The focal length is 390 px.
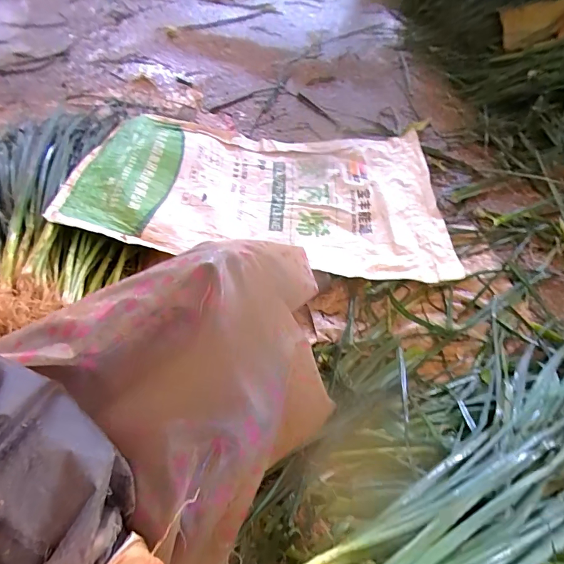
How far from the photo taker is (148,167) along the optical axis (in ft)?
3.13

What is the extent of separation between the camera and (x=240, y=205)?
0.99m

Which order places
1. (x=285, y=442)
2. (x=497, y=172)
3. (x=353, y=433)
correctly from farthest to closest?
(x=497, y=172), (x=353, y=433), (x=285, y=442)

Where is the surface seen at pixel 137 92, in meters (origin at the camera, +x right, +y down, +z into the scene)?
(-0.509, -0.668, 1.358)

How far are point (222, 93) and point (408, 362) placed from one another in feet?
3.74

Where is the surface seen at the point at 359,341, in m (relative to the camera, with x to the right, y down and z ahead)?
(0.159, 0.122, 0.794)

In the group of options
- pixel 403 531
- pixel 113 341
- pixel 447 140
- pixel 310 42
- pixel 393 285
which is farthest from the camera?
pixel 310 42

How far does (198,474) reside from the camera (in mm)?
350

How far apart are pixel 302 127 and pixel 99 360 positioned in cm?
108.6

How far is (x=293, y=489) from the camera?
56.8 cm

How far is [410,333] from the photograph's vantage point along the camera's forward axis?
80.8cm

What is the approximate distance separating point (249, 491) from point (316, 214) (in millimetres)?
712

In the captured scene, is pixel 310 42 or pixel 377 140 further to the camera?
pixel 310 42

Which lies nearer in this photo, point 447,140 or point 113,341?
point 113,341

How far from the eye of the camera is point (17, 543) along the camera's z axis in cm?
27.8

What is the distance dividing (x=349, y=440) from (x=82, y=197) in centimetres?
72.9

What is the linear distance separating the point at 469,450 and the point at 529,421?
0.12 m

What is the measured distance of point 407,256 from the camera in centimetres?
89.8

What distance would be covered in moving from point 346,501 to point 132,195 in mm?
737

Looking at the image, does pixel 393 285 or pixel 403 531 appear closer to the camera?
pixel 403 531

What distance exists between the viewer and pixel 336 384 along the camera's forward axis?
2.414ft

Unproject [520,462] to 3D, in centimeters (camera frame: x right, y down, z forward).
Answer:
(31.6, 23.9, 51.1)

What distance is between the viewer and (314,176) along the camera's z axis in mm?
1065
